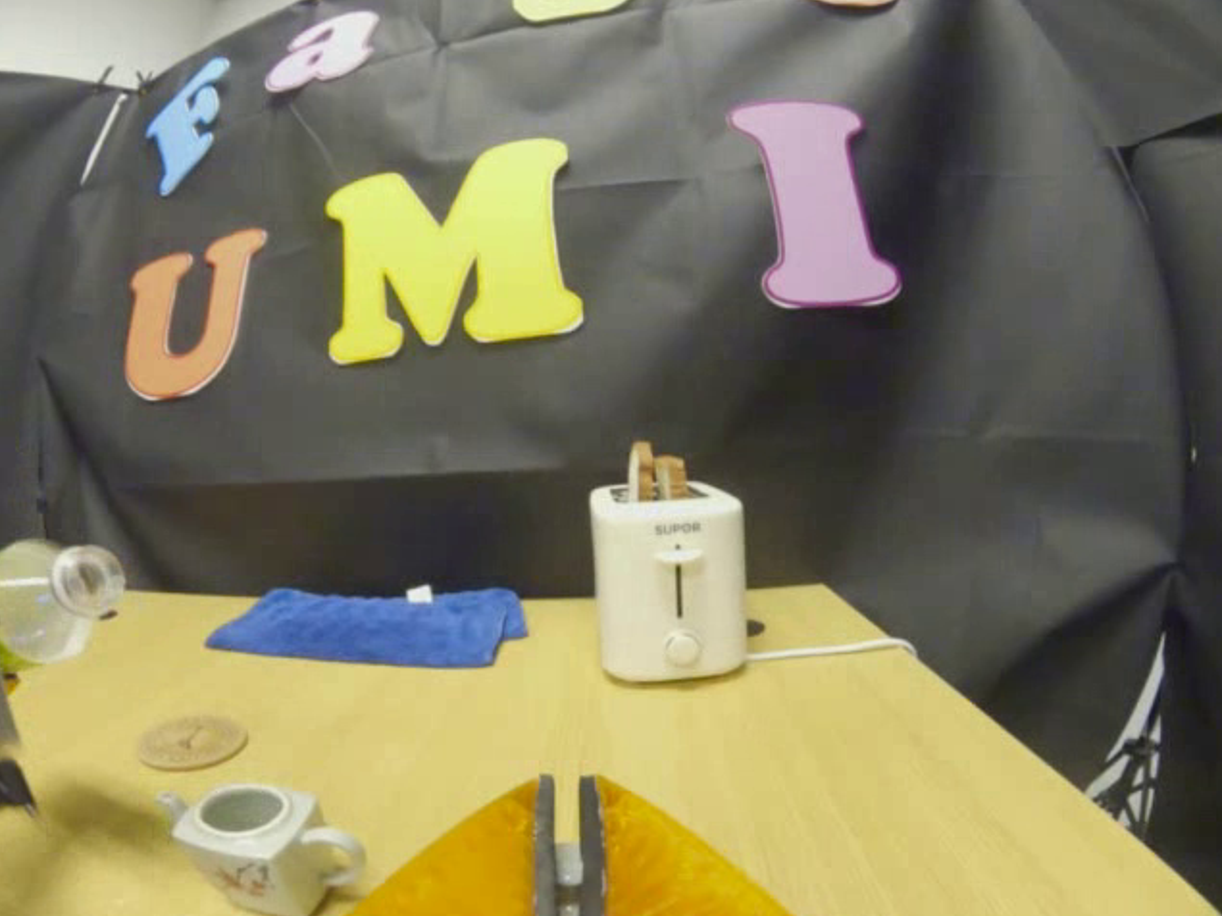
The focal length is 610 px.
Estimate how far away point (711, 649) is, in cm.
48.3
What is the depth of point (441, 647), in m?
0.596
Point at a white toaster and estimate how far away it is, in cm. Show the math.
Pixel: (668, 539)
Edge pixels: (596, 585), (746, 576)
Size in the image = √((746 - 596)² + (585 - 576)²) = 150 px
Actual size ≈ 12.2 cm
Distance from the camera = focal length · actual size / size in the image = 610 · 12.2 / 150 = 49.6 cm
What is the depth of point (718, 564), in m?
0.474
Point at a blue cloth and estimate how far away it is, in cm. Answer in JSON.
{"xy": [301, 626], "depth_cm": 63.6}
